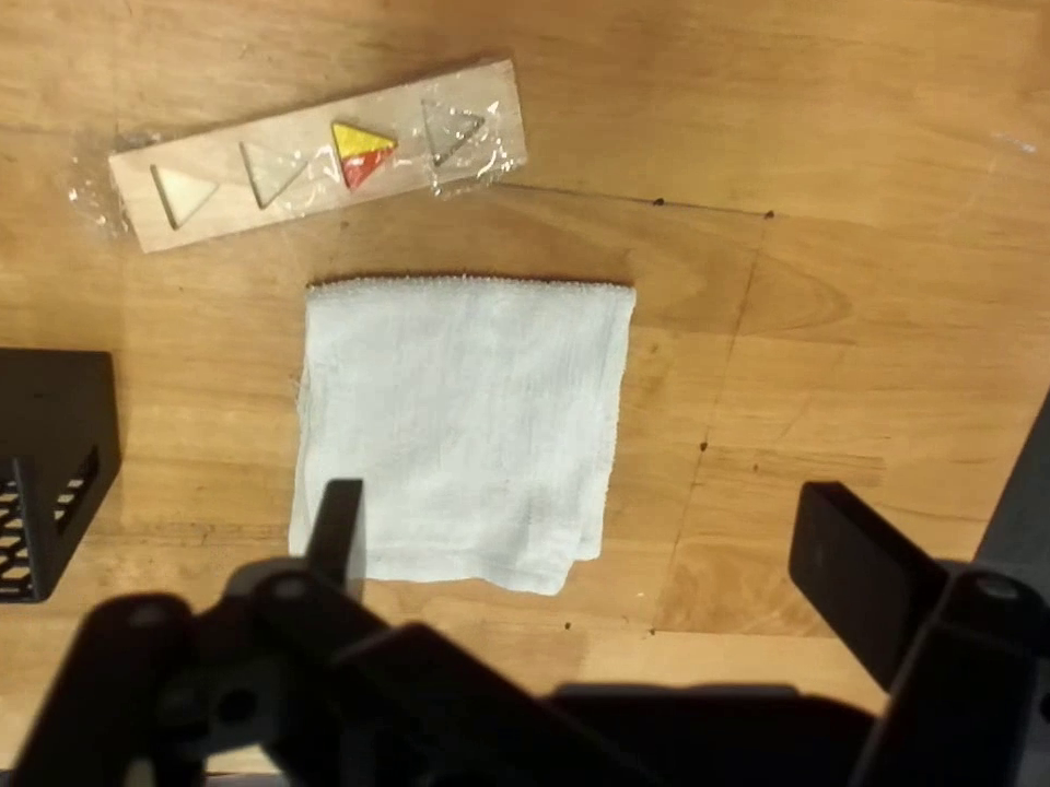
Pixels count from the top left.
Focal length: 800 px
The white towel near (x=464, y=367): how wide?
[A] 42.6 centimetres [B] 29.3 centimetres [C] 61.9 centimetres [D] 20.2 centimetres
[D] 20.2 centimetres
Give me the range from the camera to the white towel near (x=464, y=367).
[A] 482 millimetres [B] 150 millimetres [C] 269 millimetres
[A] 482 millimetres
